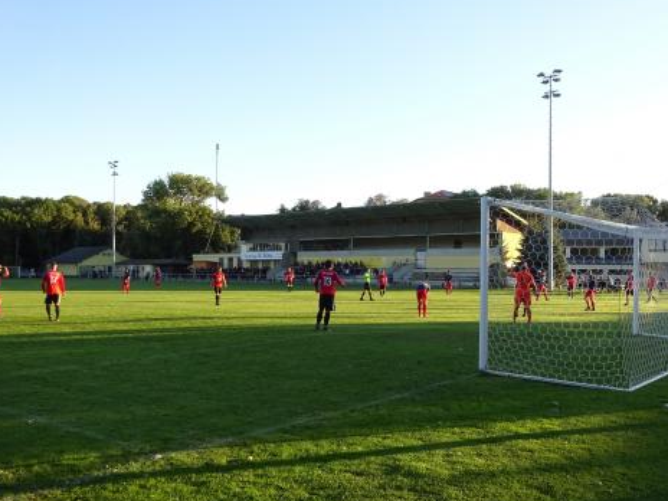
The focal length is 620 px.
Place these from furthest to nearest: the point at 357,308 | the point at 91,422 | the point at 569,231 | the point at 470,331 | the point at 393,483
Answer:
1. the point at 357,308
2. the point at 470,331
3. the point at 569,231
4. the point at 91,422
5. the point at 393,483

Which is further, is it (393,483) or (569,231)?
(569,231)

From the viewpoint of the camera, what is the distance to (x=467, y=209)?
2656 inches

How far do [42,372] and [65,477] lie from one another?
5.55 m

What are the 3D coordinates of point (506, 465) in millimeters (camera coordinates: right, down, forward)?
(1526, 1909, 5369)

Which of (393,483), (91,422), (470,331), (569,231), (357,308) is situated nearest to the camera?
(393,483)

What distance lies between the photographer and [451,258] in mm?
65994

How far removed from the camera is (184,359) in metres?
11.5

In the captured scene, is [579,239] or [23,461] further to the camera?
[579,239]

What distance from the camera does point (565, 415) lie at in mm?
7303

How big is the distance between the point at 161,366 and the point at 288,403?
3.76 metres

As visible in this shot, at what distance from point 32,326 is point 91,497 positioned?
1406cm

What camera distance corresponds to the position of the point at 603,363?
11.2 m

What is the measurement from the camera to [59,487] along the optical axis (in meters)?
4.85

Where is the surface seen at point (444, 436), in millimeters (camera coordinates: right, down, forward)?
(1138, 1925, 6277)

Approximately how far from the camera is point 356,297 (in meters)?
36.4

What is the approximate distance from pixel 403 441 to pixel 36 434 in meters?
3.73

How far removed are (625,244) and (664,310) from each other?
229 inches

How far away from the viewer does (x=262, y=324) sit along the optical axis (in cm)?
1834

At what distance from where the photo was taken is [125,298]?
32.7m

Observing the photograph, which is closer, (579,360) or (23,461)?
(23,461)

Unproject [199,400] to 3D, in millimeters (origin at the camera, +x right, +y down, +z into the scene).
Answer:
(-1717, 1927, 7896)

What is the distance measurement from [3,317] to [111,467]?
54.7ft
